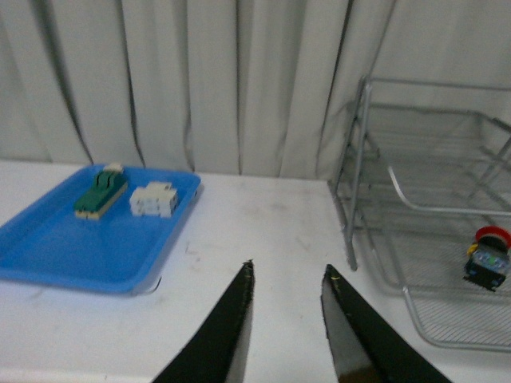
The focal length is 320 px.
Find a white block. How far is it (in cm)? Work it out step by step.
Location: (153, 199)
Opposite edges: (130, 197), (178, 201)
Size in pixels = sqrt((178 - 130)^2 + (201 - 197)^2) = 48 px
Real size: about 8.2 cm
Depth = focal length * real size / size in pixels = 320 * 8.2 / 48 = 54.7 cm
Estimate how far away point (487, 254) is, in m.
0.343
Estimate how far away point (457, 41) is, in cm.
53.8
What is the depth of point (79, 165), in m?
0.717
